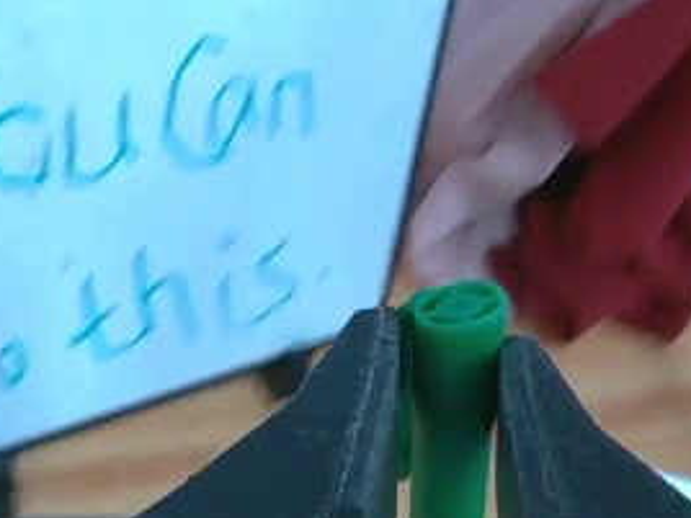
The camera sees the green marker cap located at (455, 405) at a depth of 14 centimeters.
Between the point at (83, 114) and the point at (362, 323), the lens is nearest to the point at (362, 323).
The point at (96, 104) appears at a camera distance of 41 centimeters.
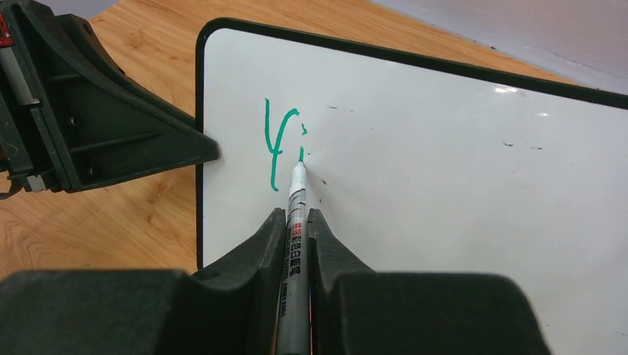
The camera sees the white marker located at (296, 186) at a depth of 17 centimeters.
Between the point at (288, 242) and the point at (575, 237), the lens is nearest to the point at (288, 242).
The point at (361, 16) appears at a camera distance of 48 centimeters.
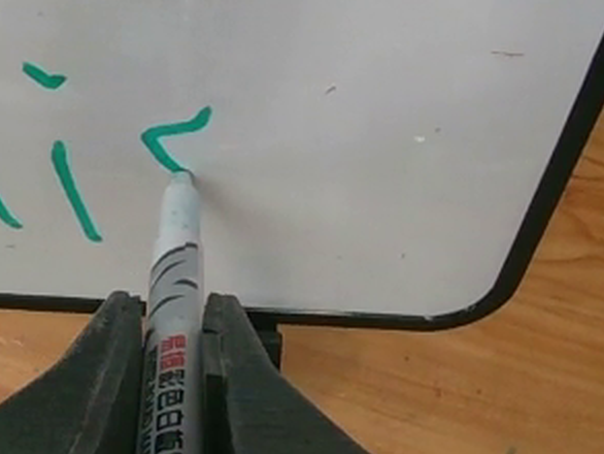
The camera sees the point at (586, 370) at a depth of 26 centimeters.
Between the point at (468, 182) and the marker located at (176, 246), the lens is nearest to the marker located at (176, 246).
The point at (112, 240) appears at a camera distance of 20 centimeters.
